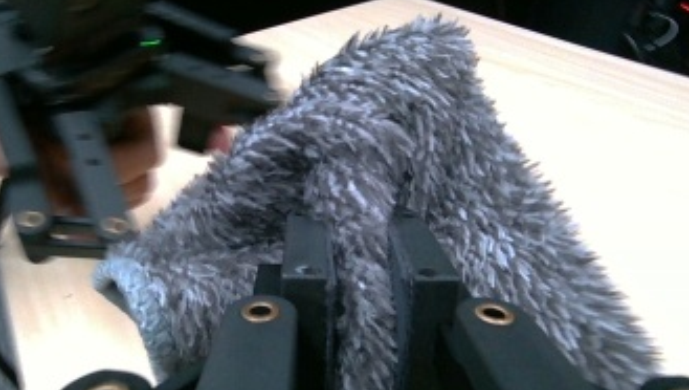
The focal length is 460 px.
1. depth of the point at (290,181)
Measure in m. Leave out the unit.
0.093
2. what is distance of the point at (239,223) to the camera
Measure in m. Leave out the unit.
0.094
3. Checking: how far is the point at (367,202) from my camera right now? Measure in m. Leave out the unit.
0.089
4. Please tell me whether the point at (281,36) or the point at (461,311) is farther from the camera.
point at (281,36)
